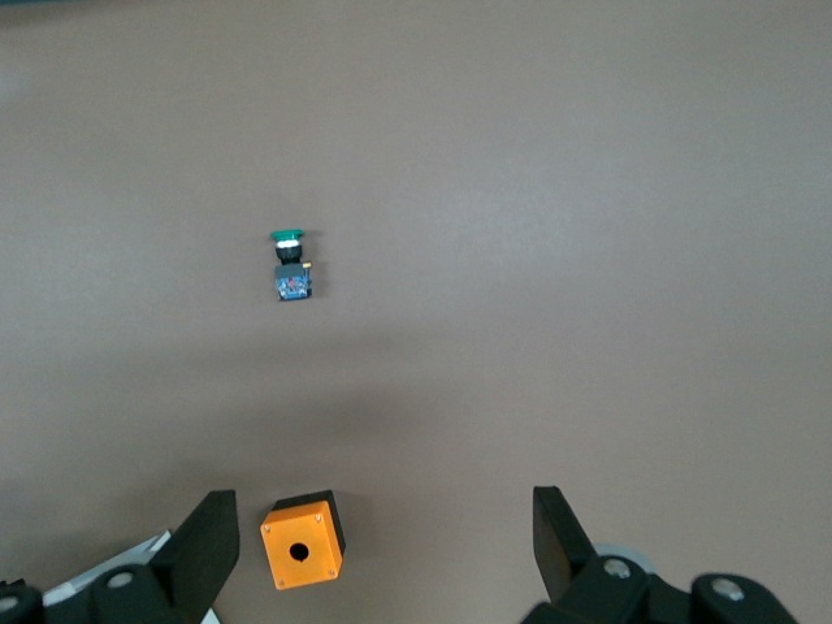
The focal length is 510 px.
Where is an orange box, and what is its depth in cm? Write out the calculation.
Location: (302, 532)
Edges: (294, 497), (312, 582)
Span in the image = √((312 - 294)² + (582 - 497)²) = 87 px
Physical span ≈ 9.7 cm
Depth = focal length × physical span / span in the image = 510 × 9.7 / 87 = 56.9 cm
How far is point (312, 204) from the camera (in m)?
0.59
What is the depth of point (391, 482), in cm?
61.7
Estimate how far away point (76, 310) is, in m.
0.60
